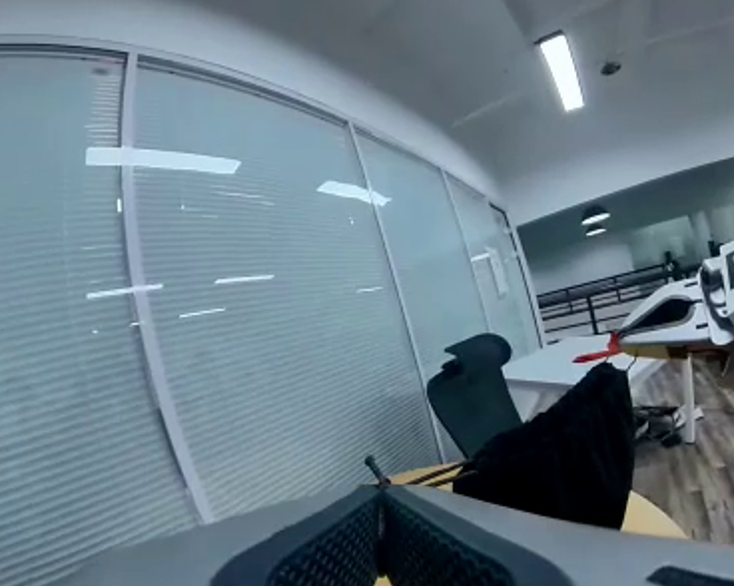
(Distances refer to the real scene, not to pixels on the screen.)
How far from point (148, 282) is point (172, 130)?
1.733 ft

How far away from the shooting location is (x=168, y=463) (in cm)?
58.8

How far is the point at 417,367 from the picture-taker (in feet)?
4.720

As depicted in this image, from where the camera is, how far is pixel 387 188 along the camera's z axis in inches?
67.21

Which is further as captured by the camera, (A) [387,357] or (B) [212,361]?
(A) [387,357]

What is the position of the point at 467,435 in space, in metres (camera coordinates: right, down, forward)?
(0.359, 0.498, 0.954)

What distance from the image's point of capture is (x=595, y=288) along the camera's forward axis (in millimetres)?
3830

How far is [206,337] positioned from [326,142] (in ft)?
3.576

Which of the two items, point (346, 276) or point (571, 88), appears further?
point (571, 88)

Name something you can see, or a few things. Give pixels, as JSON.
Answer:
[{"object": "bag", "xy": [557, 451]}]

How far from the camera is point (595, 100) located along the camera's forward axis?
2.978 meters

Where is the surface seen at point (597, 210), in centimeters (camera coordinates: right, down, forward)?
(333.1, -130.8, 377.0)

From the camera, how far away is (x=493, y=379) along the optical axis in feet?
3.859

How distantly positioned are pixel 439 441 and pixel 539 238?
4113 mm

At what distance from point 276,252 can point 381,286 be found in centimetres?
54.8

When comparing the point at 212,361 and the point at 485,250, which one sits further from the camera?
the point at 485,250

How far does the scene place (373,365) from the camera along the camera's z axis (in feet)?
3.979

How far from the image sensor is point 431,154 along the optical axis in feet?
7.985
